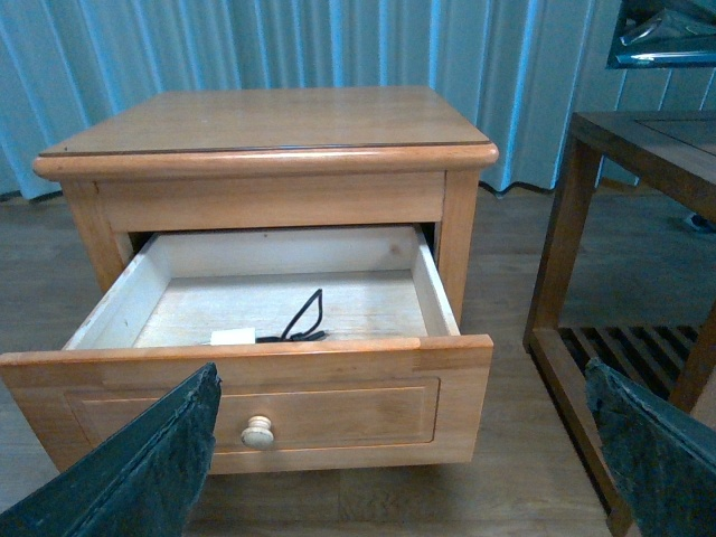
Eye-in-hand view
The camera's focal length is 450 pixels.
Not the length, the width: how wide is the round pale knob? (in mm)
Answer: 22
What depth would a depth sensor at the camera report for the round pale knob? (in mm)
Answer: 340
